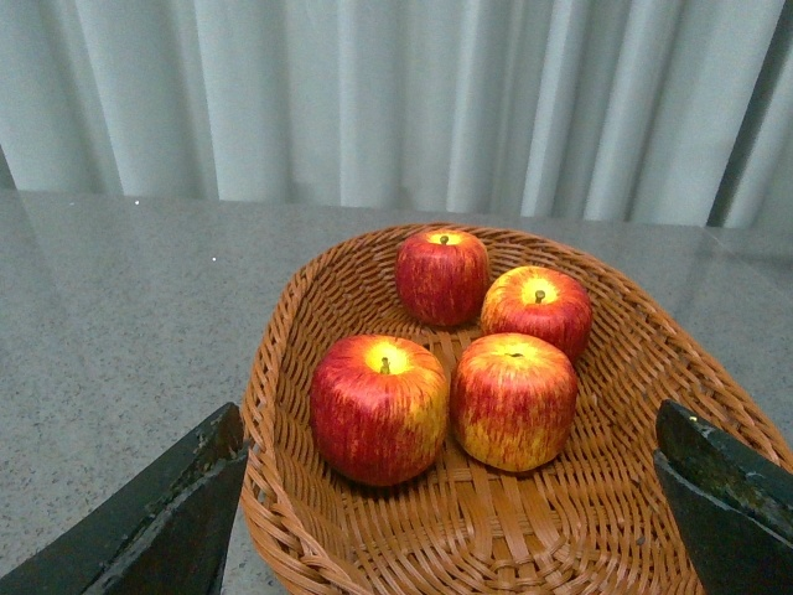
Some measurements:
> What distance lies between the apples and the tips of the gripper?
It measures 117 mm.
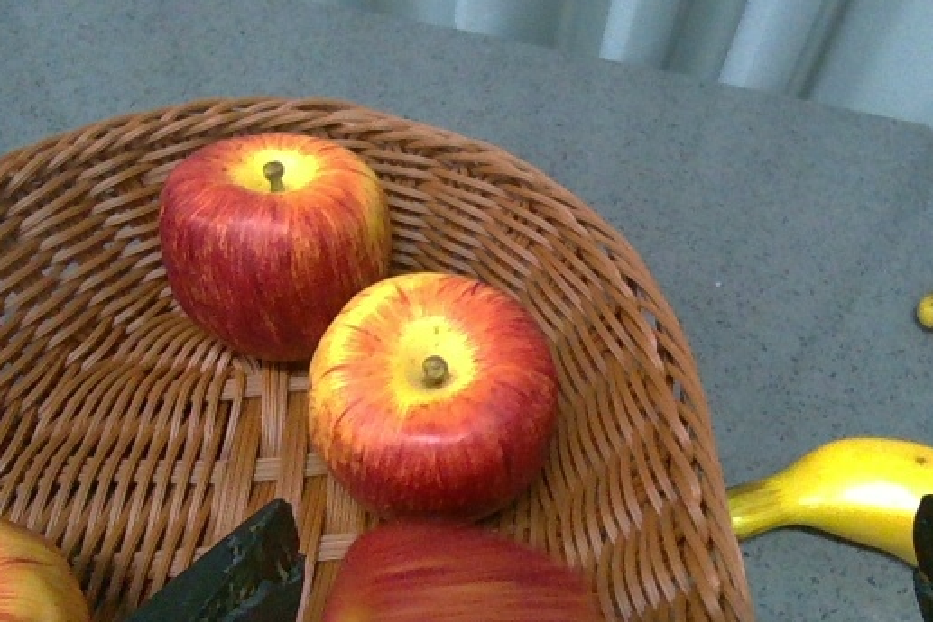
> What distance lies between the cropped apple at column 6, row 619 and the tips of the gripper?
It measures 117 mm.
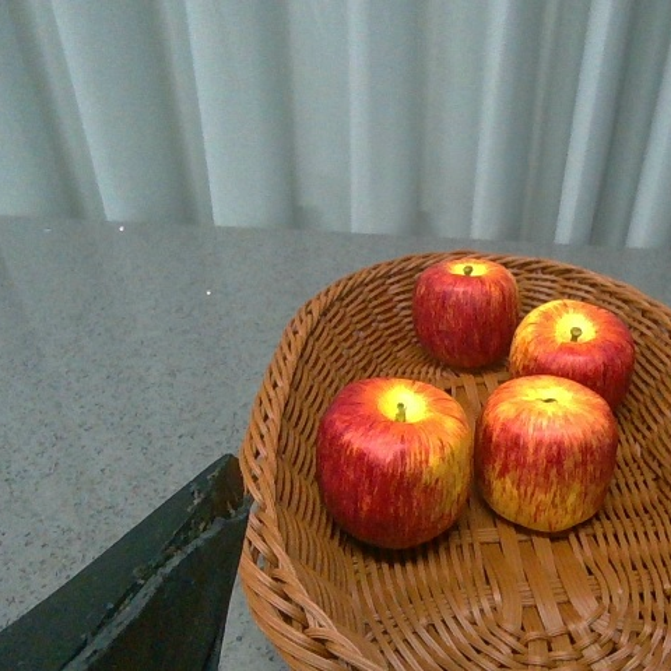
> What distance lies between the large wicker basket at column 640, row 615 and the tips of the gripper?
It measures 174 mm.
